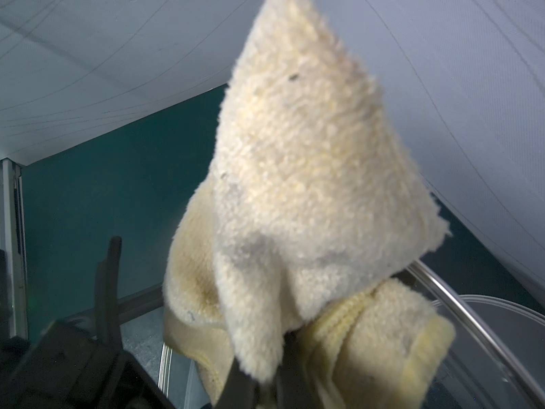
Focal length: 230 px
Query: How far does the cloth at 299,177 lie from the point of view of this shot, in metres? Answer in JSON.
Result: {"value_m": 0.060}
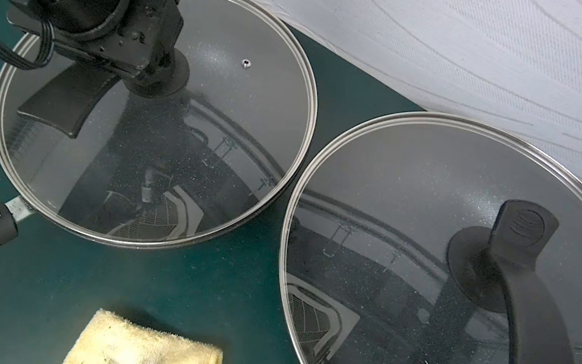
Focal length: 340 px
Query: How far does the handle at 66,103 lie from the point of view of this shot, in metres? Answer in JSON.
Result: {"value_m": 0.213}
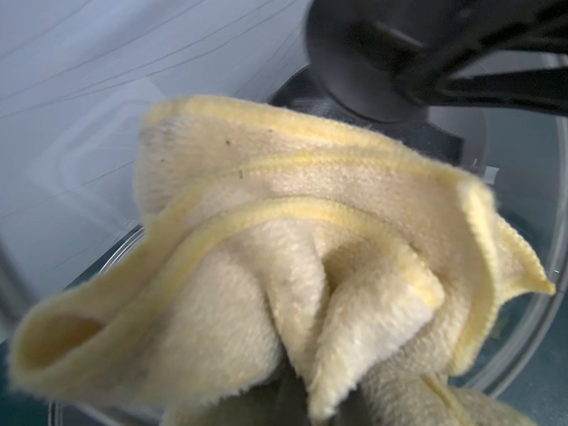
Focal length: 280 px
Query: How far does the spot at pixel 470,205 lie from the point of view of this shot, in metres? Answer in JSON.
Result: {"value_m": 0.062}
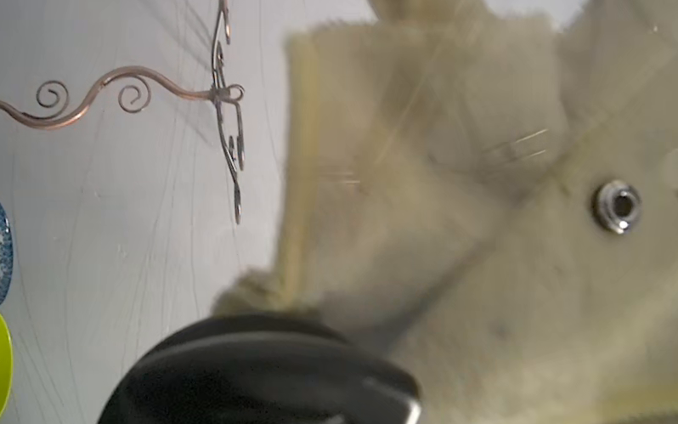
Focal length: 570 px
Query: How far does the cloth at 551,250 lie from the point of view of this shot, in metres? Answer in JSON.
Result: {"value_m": 0.131}
